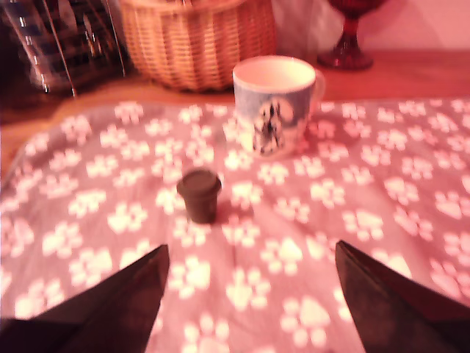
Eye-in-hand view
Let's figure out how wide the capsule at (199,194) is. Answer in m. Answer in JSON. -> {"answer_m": 0.032}
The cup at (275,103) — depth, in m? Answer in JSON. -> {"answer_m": 0.312}
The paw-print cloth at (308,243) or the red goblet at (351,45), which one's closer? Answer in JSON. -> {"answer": "paw-print cloth"}
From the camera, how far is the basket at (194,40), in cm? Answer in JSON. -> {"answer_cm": 42.3}
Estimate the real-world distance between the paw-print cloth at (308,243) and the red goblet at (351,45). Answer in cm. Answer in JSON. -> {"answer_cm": 41.2}
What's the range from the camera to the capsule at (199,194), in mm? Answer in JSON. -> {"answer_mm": 256}
